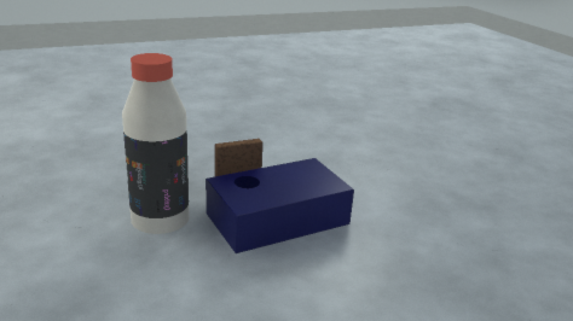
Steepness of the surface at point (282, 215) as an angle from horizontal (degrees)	90°
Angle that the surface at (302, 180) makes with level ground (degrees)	0°
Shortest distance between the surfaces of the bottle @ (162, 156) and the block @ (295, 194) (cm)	1.5 cm
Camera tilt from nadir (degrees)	64°
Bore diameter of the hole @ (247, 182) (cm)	2.2 cm
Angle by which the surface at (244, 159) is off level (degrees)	90°
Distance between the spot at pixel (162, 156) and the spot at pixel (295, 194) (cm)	11.1 cm
